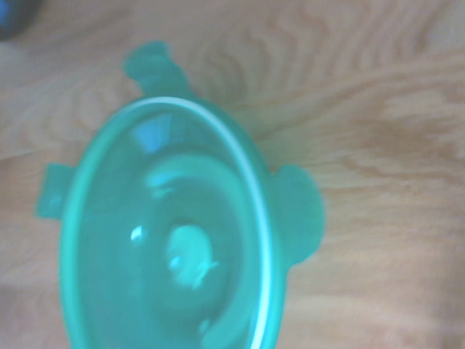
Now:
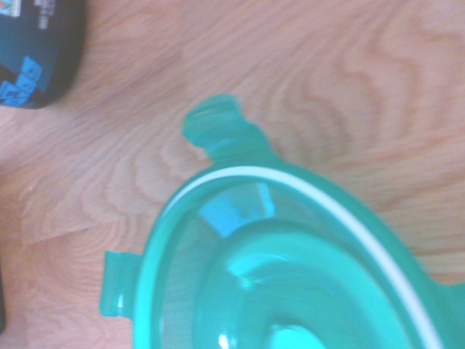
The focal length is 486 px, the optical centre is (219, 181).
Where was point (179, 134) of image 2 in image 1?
[120, 76]
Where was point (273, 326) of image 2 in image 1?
[174, 226]
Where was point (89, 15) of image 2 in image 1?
out of view
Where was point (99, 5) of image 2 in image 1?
out of view
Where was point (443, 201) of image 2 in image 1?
[298, 135]
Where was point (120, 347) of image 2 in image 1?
[48, 254]
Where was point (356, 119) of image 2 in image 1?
[252, 74]
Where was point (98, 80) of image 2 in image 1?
[55, 23]
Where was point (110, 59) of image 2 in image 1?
[68, 6]
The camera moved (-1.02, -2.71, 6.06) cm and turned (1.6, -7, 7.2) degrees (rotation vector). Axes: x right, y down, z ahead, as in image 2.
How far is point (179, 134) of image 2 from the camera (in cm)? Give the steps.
In image 1: (120, 76)
Lens distortion: small
Without the rotation = (120, 76) rotated by (-1.6, 7, -7.2) degrees = (170, 101)
Shift in y = 101 - 134 = -33 px
Pixels from centre = 101 - 181 = -80 px
Depth = (focal length * move down - pixels from centre * move ahead) / shift = (486 * (-2.71) - (-80) * 6.06) / (-33) = (-1317.06 - (-484.8)) / (-33) = -832.26 / (-33) = 25.2 cm
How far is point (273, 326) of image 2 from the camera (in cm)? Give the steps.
In image 1: (174, 226)
Lens distortion: small
Without the rotation = (174, 226) rotated by (-1.6, 7, -7.2) degrees = (240, 241)
Shift in y = 241 - 326 = -85 px
Pixels from centre = 241 - 181 = 60 px
Depth = (focal length * move down - pixels from centre * move ahead) / shift = (486 * (-2.71) - 60 * 6.06) / (-85) = (-1317.06 - 363.6) / (-85) = -1680.66 / (-85) = 19.8 cm
